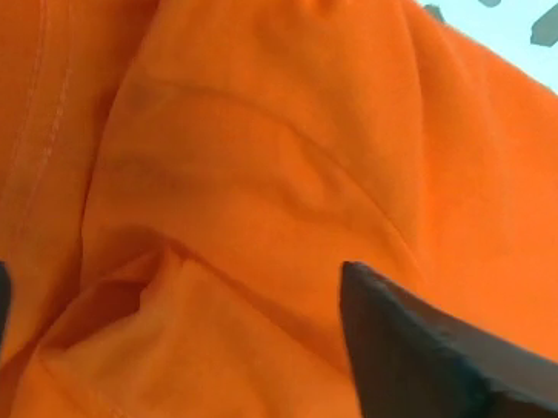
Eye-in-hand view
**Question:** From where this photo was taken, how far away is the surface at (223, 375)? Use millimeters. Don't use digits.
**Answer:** two hundred millimetres

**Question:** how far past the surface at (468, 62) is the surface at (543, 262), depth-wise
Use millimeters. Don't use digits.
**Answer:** fifty-nine millimetres

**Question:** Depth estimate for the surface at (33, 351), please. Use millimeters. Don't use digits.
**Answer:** one hundred seventy-nine millimetres

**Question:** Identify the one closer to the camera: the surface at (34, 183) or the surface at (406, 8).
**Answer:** the surface at (34, 183)

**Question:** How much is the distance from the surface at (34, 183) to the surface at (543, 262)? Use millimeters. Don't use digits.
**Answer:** two hundred fifteen millimetres

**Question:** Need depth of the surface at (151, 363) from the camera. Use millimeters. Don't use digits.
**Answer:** one hundred eighty-five millimetres

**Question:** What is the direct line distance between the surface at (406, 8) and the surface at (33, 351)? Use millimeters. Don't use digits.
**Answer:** one hundred fifty-nine millimetres

